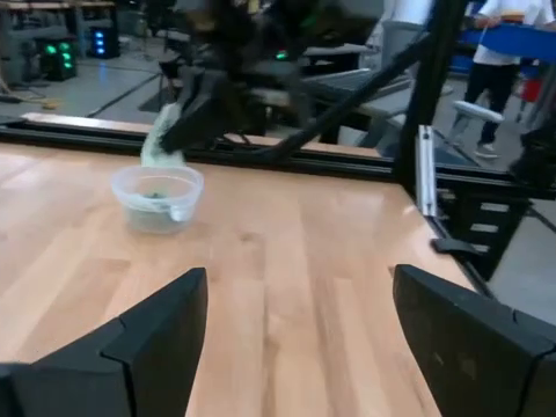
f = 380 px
Of the two, point (x=483, y=352) and point (x=105, y=183), the one nearest the camera is point (x=483, y=352).
The distance between the camera and point (x=239, y=102) comes out to 12.4 inches.
From the look of it, point (x=11, y=41) is 145.1 inches from the camera.
From the camera's viewpoint, the farther of point (x=518, y=399) and point (x=321, y=148) is point (x=321, y=148).
From where the picture was taken, point (x=209, y=80) is about 12.3 inches away.
Between point (x=321, y=148) and point (x=518, y=399), the distance is 27.6 inches.
